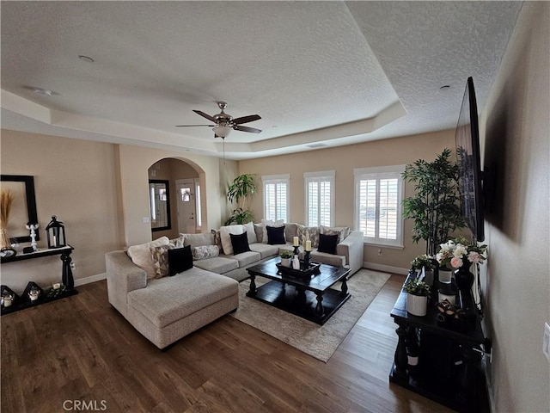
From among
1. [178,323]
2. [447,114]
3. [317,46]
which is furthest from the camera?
[447,114]

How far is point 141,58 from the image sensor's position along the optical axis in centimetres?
214

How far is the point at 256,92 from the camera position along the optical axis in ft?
9.68

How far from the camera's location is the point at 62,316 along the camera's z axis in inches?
126

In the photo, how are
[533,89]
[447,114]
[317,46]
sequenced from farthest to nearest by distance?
[447,114] > [317,46] > [533,89]

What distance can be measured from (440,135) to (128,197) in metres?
6.17

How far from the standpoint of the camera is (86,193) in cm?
445

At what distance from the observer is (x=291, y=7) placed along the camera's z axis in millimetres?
1558

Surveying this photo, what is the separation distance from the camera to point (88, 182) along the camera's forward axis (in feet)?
14.7

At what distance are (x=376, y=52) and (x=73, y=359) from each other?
4.01 m

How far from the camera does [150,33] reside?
1.82 m

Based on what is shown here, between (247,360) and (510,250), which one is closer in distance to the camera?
(510,250)

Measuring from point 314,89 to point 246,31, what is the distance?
4.29 ft

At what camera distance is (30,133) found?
3.83 meters

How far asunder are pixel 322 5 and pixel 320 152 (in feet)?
13.7

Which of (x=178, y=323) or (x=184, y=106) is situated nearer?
(x=178, y=323)

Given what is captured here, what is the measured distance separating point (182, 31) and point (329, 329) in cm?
334

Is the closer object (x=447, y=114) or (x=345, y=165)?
(x=447, y=114)

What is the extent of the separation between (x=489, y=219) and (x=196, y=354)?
311 centimetres

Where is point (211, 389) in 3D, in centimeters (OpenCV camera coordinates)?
(-55, 158, 200)

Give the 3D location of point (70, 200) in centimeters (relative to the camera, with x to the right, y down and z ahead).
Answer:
(-377, -12, 427)

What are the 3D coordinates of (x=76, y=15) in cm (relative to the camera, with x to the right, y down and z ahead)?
(-139, -134, 162)

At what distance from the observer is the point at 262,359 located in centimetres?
235
